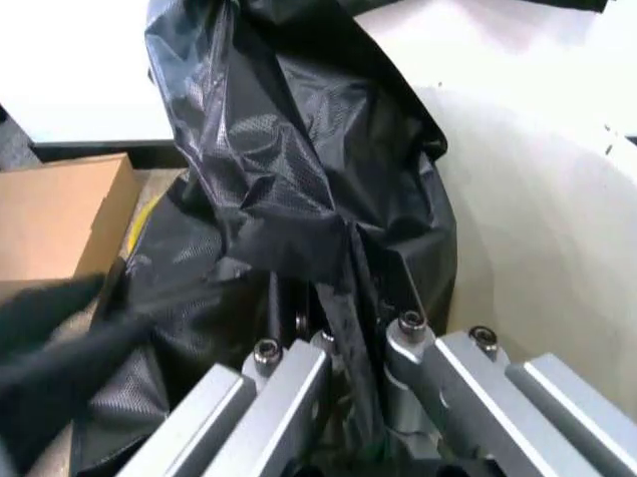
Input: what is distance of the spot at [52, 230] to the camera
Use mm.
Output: 520 mm
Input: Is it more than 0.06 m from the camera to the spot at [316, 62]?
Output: yep
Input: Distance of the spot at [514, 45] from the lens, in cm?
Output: 36.7 cm
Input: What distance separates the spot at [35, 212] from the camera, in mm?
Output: 546 mm
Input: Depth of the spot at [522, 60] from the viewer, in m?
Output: 0.376 m
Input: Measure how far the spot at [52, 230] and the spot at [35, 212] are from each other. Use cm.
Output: 6.2 cm
